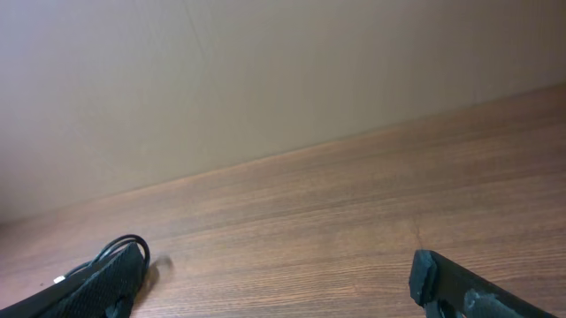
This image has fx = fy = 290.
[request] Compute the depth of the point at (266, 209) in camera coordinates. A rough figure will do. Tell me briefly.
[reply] Somewhere near 47 centimetres.
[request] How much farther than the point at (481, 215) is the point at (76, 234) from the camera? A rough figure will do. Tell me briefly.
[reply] Around 30 centimetres, I think.
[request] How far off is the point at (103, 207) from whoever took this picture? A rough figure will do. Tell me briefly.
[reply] I'd say 70 centimetres.
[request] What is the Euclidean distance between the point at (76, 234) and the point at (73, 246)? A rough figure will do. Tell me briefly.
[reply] That's roughly 6 centimetres.
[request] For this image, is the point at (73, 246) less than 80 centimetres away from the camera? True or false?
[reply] true
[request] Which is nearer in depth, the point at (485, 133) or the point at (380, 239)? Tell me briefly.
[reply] Going with the point at (380, 239).
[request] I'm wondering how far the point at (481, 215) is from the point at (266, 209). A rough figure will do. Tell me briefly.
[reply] That's roughly 29 centimetres.
